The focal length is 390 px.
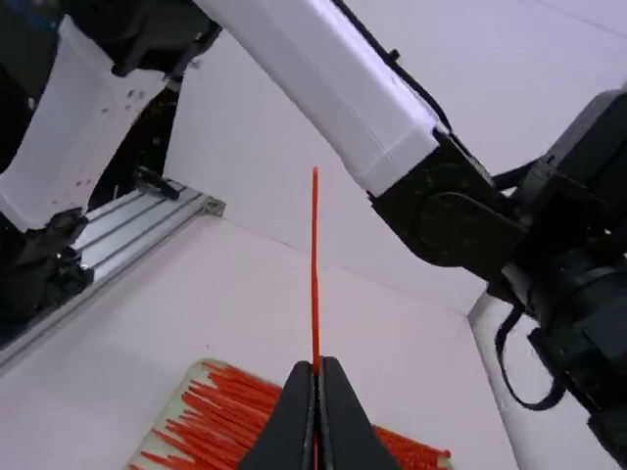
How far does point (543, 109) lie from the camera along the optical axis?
70.3 centimetres

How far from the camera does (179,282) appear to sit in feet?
2.104

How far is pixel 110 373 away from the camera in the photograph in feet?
1.491

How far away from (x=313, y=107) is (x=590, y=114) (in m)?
0.145

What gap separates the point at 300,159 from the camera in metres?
0.808

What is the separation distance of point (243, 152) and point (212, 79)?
0.508 ft

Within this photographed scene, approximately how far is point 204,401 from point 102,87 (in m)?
0.365

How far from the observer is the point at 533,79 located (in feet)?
2.250

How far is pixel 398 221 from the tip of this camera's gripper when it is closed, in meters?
0.141

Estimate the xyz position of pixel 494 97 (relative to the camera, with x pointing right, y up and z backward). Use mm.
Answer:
(332, 264, -707)

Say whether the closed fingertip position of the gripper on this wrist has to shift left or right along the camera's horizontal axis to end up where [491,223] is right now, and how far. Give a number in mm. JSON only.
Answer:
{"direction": "right", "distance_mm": 92}

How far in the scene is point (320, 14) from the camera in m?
0.207

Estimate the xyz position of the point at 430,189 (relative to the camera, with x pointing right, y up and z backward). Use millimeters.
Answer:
(63, 27, -209)

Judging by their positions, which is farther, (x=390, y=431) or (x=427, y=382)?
(x=427, y=382)

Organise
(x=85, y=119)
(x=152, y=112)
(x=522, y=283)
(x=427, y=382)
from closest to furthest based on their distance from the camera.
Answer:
(x=522, y=283), (x=85, y=119), (x=427, y=382), (x=152, y=112)

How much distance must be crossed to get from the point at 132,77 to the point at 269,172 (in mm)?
561

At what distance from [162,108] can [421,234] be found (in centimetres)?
176.9

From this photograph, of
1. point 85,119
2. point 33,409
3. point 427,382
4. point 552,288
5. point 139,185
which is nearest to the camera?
point 552,288

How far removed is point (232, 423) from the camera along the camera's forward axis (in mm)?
453

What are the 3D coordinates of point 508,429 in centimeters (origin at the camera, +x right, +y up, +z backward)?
(32.9, -32.2, -64.5)

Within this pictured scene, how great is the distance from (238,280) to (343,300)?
0.215 m

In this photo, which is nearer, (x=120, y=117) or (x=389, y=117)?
(x=389, y=117)

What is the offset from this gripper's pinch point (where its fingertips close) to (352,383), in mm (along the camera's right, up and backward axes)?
(56, -184, -489)

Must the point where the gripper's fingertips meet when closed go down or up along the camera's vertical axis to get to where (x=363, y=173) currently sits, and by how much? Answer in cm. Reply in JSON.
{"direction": "up", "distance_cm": 7.2}

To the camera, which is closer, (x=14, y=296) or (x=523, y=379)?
(x=14, y=296)

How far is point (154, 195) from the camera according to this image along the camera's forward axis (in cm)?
78.8

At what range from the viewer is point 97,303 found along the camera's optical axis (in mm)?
538
